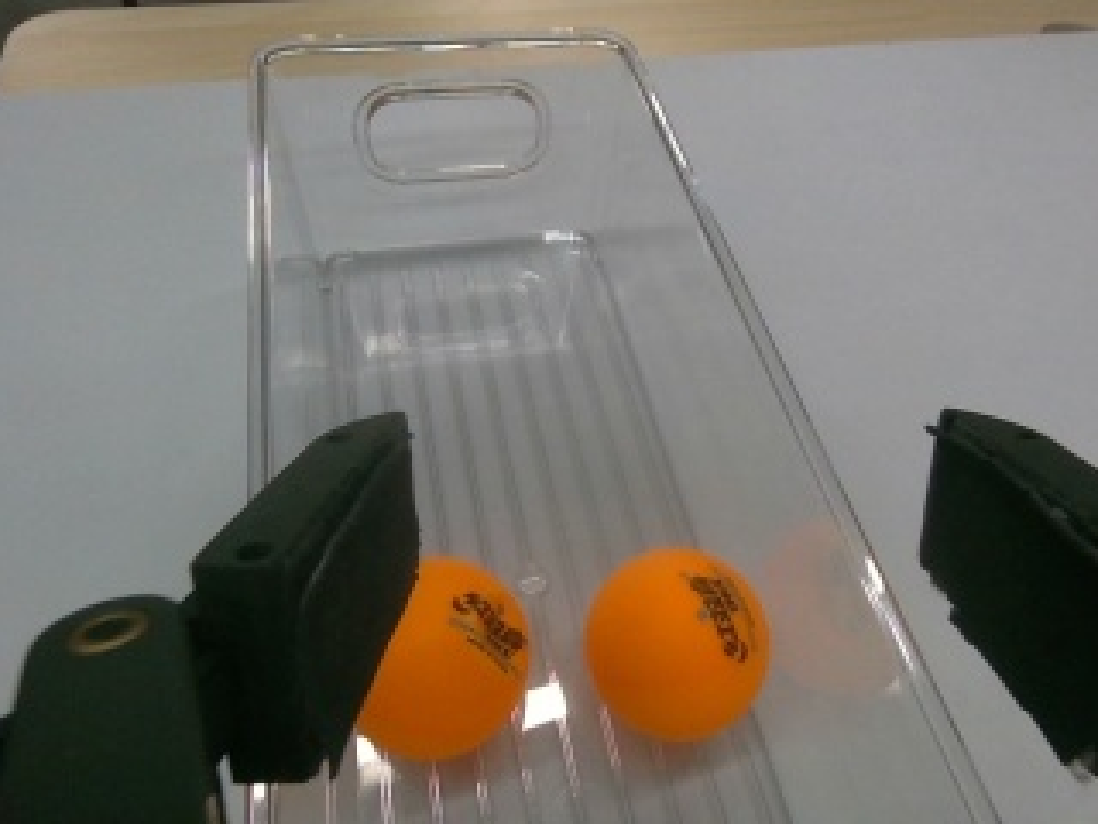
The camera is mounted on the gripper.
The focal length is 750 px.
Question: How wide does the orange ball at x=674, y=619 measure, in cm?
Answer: 3.7 centimetres, roughly.

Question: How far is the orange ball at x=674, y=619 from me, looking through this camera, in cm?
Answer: Roughly 14.9 centimetres from the viewpoint.

